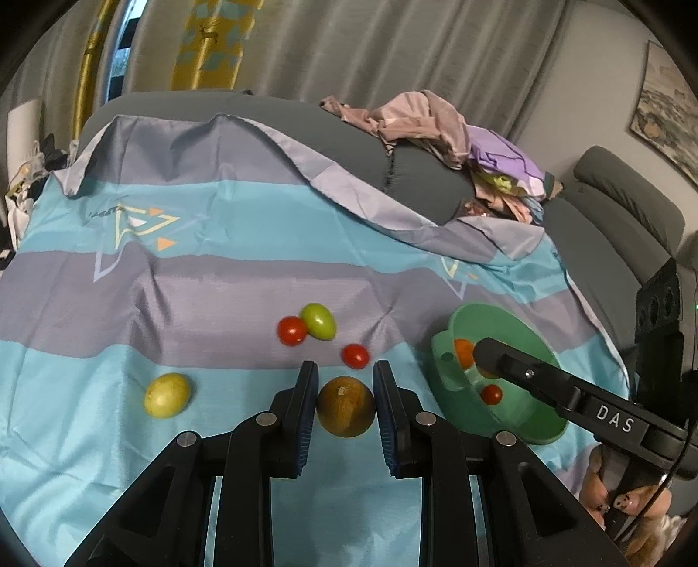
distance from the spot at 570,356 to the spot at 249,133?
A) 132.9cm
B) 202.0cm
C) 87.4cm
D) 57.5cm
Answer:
C
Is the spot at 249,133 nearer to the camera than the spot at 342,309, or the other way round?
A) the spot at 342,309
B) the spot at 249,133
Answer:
A
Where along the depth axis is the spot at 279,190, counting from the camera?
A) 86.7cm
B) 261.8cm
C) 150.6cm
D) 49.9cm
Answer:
D
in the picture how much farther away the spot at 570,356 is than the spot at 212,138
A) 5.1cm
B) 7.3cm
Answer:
B
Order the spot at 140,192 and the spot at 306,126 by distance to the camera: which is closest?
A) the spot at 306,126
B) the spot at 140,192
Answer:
B
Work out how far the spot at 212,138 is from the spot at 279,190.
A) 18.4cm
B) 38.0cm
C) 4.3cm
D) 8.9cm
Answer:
A
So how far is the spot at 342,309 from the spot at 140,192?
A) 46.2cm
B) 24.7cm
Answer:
A
